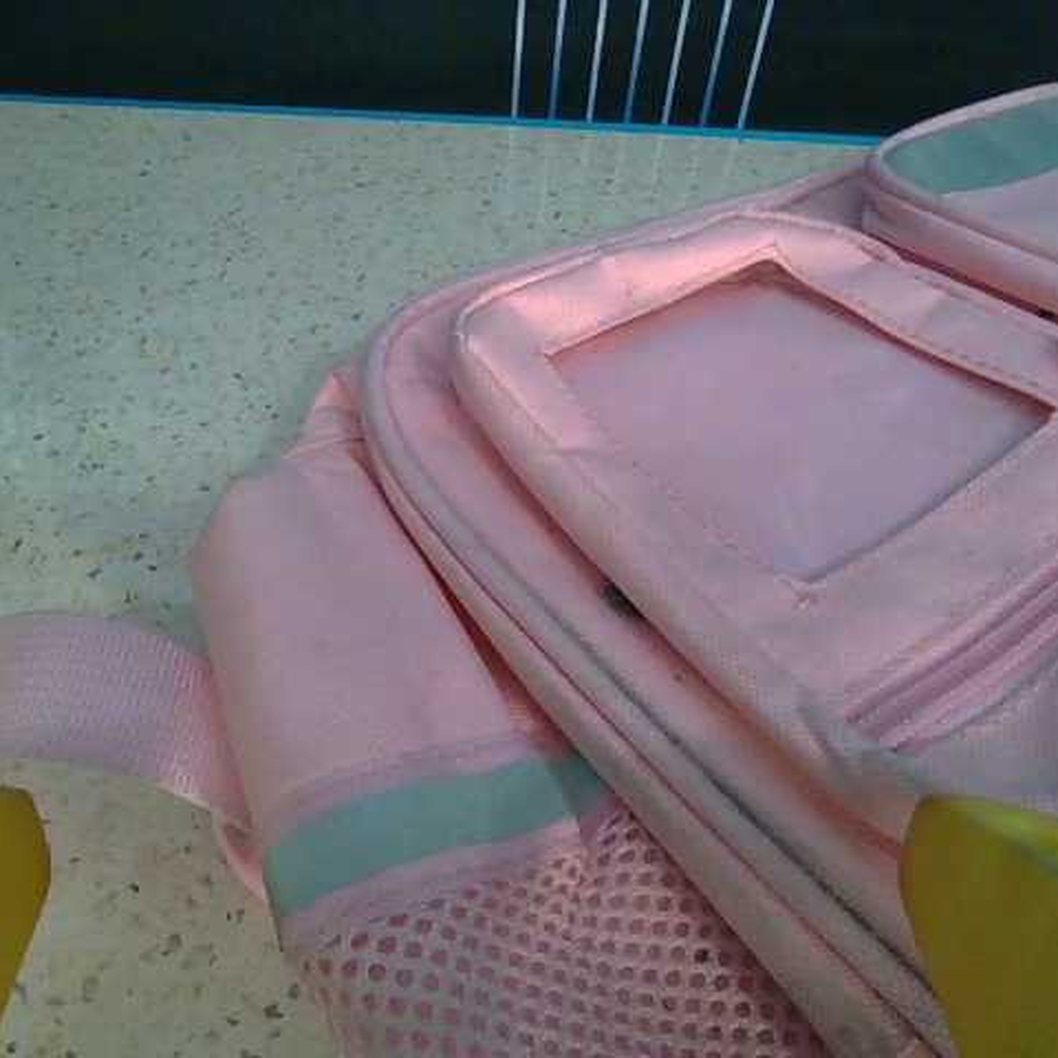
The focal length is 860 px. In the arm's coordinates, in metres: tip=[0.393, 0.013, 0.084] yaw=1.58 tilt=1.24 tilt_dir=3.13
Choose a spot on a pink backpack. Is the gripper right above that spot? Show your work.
Pink backpack: pixel (664, 523)
Where the gripper would land: (450, 1025)
Gap right in the image ≈ 0.036 m
Gap up in the image ≈ 0.066 m
Image right, in the arm's axes = (cos(yaw), sin(yaw)) = (cos(1.58), sin(1.58)) = (-0.009, 1.000)
Image up, in the arm's axes = (-sin(yaw), cos(yaw)) = (-1.000, -0.009)
Move = gap right * image right + gap up * image up = 0.036 * (-0.009, 1.000) + 0.066 * (-1.000, -0.009) = (-0.066, 0.035) m
Goal = tip + move = (0.393, 0.013) + (-0.066, 0.035) = (0.327, 0.048) m
Length of the move = sqrt((-0.066)^2 + 0.035^2) = 0.075 m
Lined up (within 0.02 m)? 0.075 >= 0.02, so no
